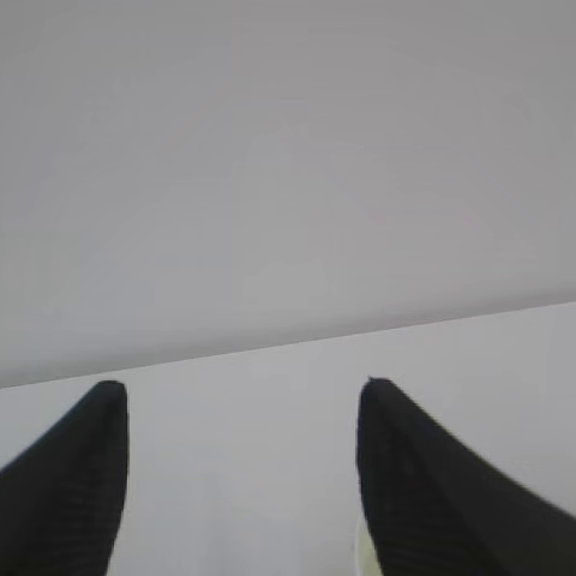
> In gripper terms, how much left/right and up/down until the tool tip points at the cup seen at x=363, y=556? (Unit: millimetres) Answer in a sentence.
To line the gripper up with the cup seen at x=363, y=556, it should move 55 mm right and 139 mm down.
> I need the approach-axis distance from the fingertips to the cup seen at x=363, y=556. (Unit: millimetres) Answer in a sentence.
Along where the gripper points, the separation between its tips and the cup seen at x=363, y=556 is 98 mm.
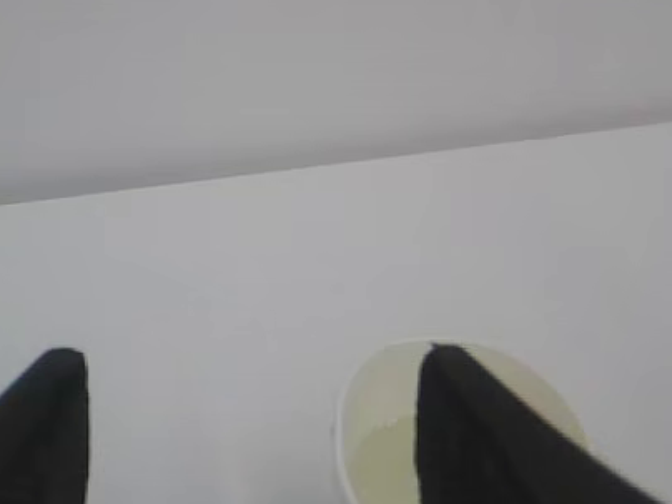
> In gripper terms, how much left/right and up/down until the tool tip points at the cup seen at x=388, y=463? (Unit: millimetres) Answer in a sentence.
To line the gripper up with the cup seen at x=388, y=463, it should move 40 mm right and 85 mm down.
> I need the approach-axis distance from the fingertips to the cup seen at x=388, y=463. (Unit: millimetres) Answer in a sentence.
Along where the gripper points, the separation between its tips and the cup seen at x=388, y=463 is 92 mm.
